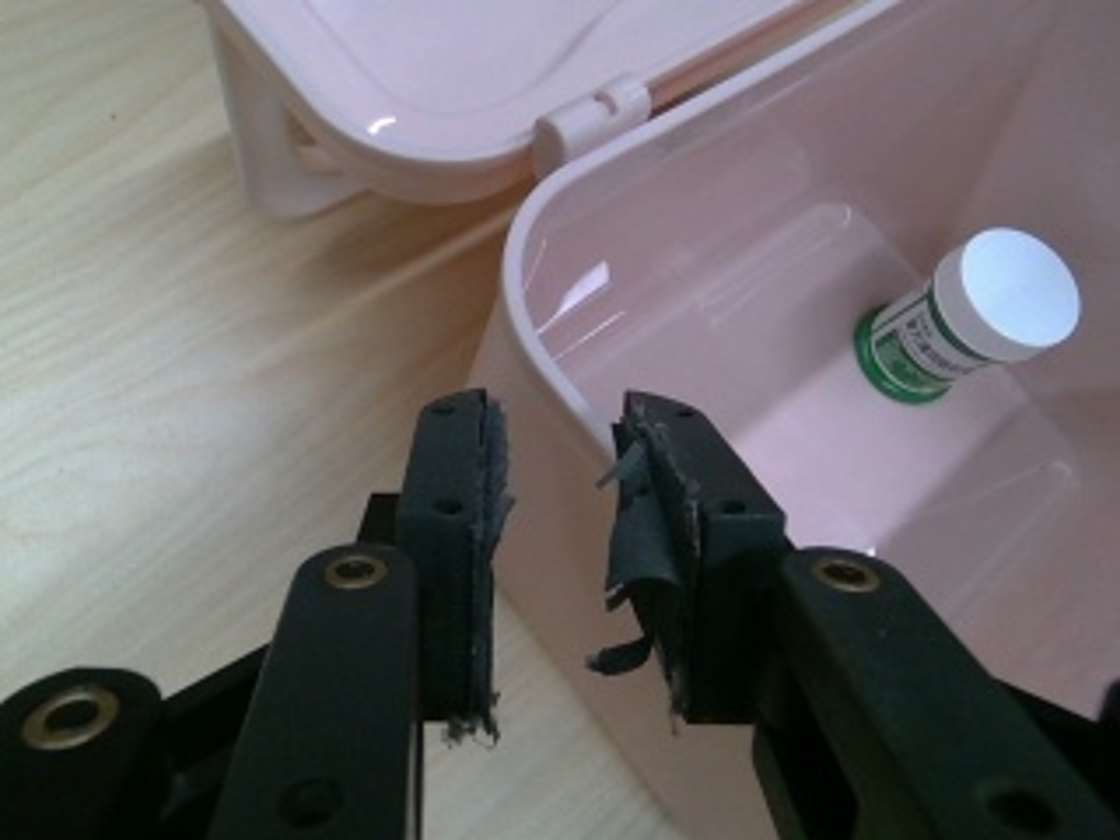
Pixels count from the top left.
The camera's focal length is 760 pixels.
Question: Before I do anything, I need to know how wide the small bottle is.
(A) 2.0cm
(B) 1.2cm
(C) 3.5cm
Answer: C

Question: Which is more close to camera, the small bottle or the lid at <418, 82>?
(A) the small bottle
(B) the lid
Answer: B

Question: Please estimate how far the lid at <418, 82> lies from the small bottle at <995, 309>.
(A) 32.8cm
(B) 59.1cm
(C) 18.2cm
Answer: C

